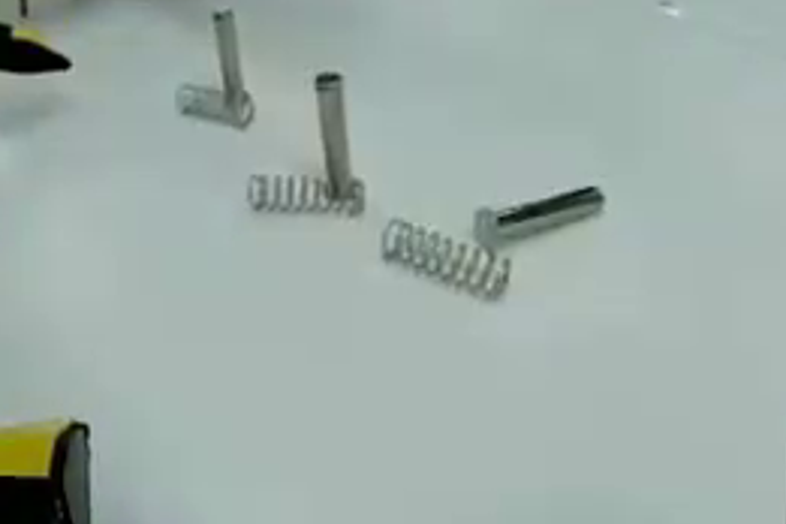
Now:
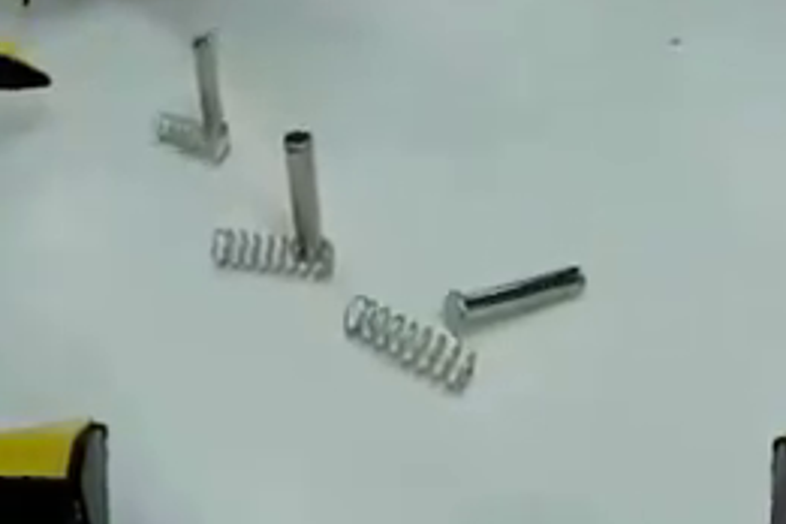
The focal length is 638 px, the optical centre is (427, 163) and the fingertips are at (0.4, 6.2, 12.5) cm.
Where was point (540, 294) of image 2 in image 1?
[565, 211]
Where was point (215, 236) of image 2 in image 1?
[250, 183]
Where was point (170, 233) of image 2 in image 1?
[199, 190]
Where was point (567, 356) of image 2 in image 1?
[595, 265]
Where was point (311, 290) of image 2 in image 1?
[346, 224]
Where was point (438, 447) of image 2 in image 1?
[467, 372]
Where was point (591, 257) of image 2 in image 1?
[608, 181]
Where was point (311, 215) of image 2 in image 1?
[342, 156]
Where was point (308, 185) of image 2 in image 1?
[339, 125]
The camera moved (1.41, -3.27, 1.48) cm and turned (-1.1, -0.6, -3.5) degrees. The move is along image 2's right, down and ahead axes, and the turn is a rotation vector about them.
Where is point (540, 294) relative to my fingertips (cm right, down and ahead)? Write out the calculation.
Match in image 1: (565, 211)
Lens distortion: small
With the camera's turn undone = (565, 211) rotated by (1.1, 0.6, 3.5) degrees = (569, 207)
Shift in y = 207 - 294 = -87 px
Pixels from centre = 207 - 163 = 44 px
Depth = (focal length * move down - pixels from centre * move ahead) / shift = (638 * (-3.27) - 44 * 1.48) / (-87) = (-2086.26 - 65.12) / (-87) = -2151.38 / (-87) = 24.7 cm
Right of the camera ~ 4.5 cm
Down from the camera ~ 5.2 cm
Offset = (right, down, depth) - fingertips = (4.5, 5.2, 24.7) - (0.4, 6.2, 12.5) = (4.1, -1.0, 12.2) cm
If I closed now, would that point be between the fingertips? no
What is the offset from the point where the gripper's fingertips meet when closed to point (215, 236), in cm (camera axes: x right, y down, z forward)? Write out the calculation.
Match in image 1: (250, 183)
Lens distortion: small
With the camera's turn undone = (250, 183) rotated by (1.1, 0.6, 3.5) degrees = (257, 160)
Shift in y = 160 - 236 = -76 px
Pixels from centre = 160 - 163 = -3 px
Depth = (focal length * move down - pixels from centre * move ahead) / shift = (638 * (-3.27) - (-3) * 1.48) / (-76) = (-2086.26 - (-4.44)) / (-76) = -2081.82 / (-76) = 27.4 cm
Right of the camera ~ -9.5 cm
Down from the camera ~ 3.3 cm
Offset = (right, down, depth) - fingertips = (-9.5, 3.3, 27.4) - (0.4, 6.2, 12.5) = (-9.9, -2.9, 14.9) cm
If I closed now, would that point be between the fingertips? no
